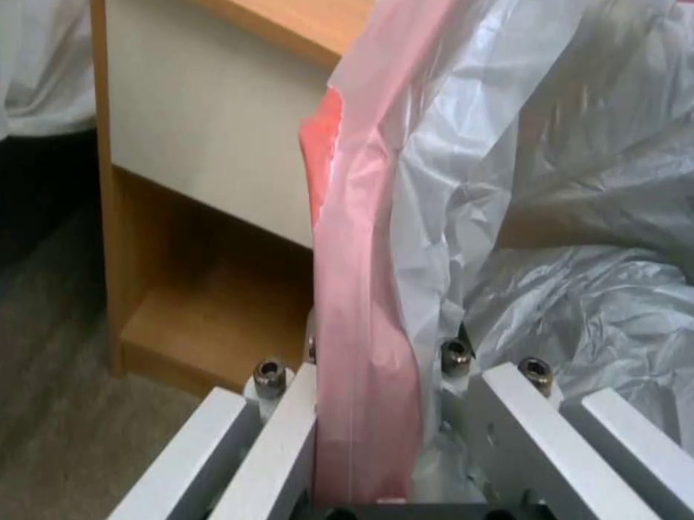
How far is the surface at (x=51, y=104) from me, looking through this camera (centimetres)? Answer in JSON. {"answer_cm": 35.9}
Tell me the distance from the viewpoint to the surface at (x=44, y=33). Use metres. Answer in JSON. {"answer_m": 0.331}
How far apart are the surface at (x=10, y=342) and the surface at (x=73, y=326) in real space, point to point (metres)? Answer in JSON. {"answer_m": 0.071}
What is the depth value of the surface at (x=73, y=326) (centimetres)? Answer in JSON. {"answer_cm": 54.1}
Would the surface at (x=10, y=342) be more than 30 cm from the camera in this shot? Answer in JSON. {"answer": true}
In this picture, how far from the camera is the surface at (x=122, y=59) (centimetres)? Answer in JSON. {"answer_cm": 32.6}
